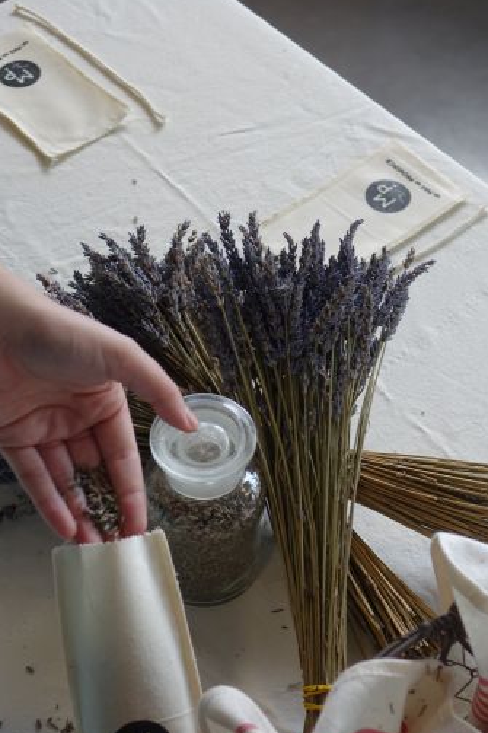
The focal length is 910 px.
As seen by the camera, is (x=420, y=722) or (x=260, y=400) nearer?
(x=420, y=722)

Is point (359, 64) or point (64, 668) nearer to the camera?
point (64, 668)

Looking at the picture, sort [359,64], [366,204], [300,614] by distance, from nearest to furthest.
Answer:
[300,614]
[366,204]
[359,64]

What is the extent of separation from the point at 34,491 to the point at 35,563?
116mm

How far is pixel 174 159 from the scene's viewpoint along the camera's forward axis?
4.30 ft

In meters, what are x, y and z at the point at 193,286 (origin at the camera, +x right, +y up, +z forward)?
(-0.05, 0.09, 0.98)

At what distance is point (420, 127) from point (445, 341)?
168 centimetres

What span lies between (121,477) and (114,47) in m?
0.84

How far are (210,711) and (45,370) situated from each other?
1.37 feet

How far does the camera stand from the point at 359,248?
120 centimetres

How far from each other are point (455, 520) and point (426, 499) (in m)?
0.04

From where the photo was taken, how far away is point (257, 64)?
4.68 ft

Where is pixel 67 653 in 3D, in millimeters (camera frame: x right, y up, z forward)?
(-147, -239, 755)

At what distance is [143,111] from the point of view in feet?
4.47

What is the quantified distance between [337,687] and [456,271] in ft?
2.31

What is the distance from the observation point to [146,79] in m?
1.40

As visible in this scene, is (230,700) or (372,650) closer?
(230,700)

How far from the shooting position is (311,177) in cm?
129

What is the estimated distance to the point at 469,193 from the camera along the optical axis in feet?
4.18

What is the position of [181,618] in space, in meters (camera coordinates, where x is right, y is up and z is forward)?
(-0.05, -0.21, 0.77)

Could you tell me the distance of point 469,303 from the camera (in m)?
1.16

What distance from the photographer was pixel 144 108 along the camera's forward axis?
137 cm

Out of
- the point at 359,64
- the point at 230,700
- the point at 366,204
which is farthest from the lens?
the point at 359,64
